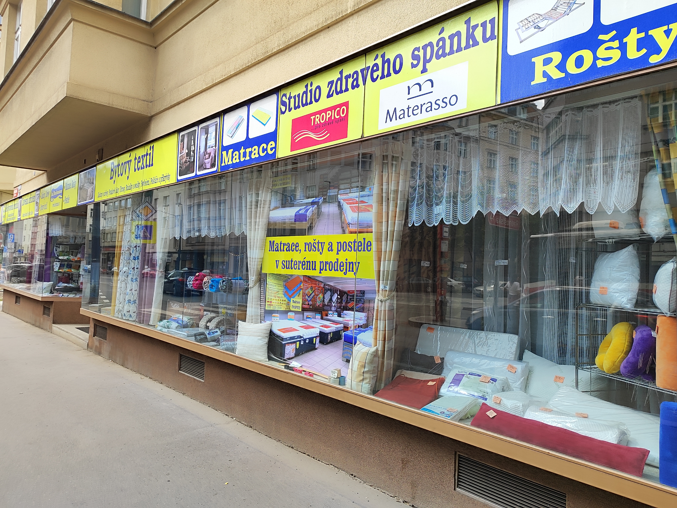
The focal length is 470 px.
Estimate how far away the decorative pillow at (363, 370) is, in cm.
377.0
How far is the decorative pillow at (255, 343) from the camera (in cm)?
493.9
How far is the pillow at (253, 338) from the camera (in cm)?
493.9
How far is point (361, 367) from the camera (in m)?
3.710
